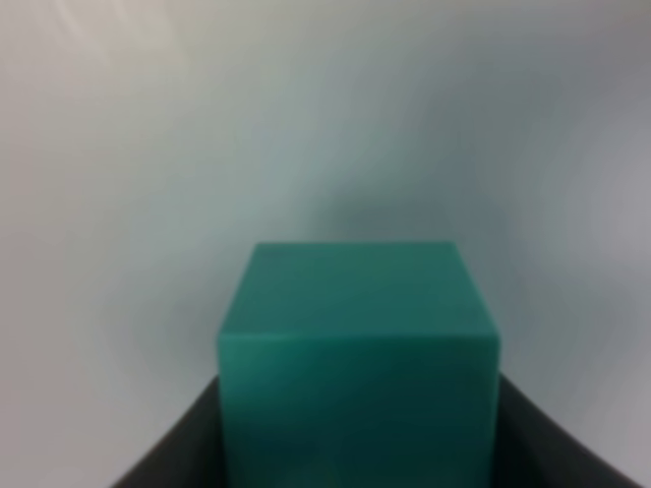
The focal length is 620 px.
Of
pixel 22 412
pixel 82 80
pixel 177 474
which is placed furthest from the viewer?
pixel 22 412

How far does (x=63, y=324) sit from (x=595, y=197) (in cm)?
16.4

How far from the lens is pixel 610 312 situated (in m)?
0.207

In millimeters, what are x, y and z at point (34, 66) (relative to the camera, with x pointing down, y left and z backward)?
(-45, 74, -159)

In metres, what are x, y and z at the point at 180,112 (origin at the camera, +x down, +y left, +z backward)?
(-0.036, 0.039, -0.167)

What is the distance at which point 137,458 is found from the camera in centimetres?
10.0

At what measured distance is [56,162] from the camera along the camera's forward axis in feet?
0.547

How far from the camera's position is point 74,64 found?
0.524 feet

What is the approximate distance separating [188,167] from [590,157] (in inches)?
4.65

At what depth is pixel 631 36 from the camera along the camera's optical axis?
0.579 ft

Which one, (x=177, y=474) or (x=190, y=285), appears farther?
(x=190, y=285)

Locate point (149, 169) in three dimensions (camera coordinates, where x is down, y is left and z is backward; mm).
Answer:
(-21, 49, -170)

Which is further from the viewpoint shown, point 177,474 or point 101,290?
point 101,290

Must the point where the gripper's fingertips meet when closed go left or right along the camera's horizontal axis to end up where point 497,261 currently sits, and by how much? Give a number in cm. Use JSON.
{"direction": "right", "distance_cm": 5.1}

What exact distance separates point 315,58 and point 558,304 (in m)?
0.111

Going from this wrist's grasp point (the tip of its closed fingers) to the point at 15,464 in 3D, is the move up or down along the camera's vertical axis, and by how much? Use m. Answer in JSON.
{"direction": "down", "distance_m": 0.038}

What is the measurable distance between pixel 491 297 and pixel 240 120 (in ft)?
0.315

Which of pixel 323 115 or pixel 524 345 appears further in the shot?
pixel 524 345

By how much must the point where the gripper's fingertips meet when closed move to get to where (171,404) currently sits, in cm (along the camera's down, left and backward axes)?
(2.0, 5.1, -7.4)

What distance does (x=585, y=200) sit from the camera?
7.54 inches

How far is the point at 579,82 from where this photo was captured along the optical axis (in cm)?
17.9

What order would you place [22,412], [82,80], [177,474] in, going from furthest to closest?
[22,412]
[82,80]
[177,474]

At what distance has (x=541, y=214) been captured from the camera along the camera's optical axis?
7.52 inches

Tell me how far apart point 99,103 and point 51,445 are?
0.107 metres

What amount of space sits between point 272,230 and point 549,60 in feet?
0.302

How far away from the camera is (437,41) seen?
170 millimetres

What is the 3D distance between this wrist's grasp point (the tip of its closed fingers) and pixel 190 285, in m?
0.078
